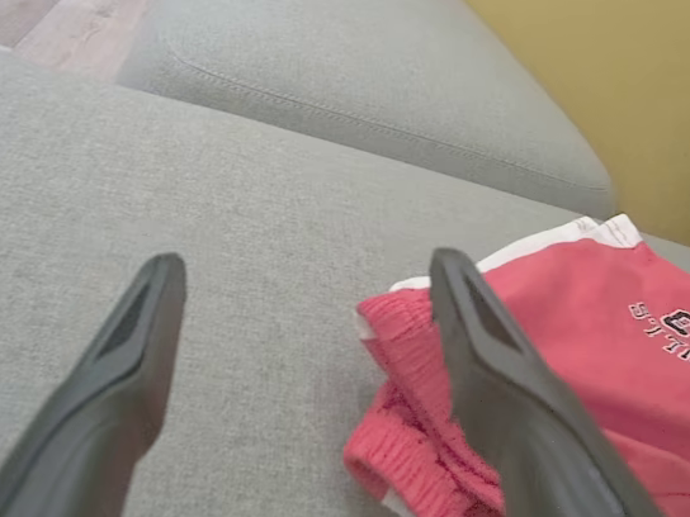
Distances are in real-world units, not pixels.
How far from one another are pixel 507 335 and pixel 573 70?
36.90 inches

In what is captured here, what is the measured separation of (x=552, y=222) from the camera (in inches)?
18.24

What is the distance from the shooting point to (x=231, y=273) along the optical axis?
0.274 metres

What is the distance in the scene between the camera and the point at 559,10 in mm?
994

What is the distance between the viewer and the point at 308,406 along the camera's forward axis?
234 millimetres

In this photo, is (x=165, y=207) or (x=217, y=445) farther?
(x=165, y=207)

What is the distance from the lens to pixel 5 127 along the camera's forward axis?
0.305 meters

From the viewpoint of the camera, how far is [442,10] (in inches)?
38.21

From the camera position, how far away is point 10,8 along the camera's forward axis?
4.092ft

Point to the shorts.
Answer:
(633, 366)

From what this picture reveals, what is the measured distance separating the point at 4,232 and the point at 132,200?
0.201 ft

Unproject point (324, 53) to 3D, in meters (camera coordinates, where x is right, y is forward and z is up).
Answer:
(-0.022, 0.632, 0.213)

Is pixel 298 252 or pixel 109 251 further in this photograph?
pixel 298 252

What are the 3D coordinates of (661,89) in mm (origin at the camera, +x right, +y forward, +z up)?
(377, 750, 203)

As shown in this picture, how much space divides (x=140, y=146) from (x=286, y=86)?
272 millimetres

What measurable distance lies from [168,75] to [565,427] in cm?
56.2

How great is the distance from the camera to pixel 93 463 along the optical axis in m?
0.069

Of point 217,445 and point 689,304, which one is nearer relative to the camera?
point 217,445
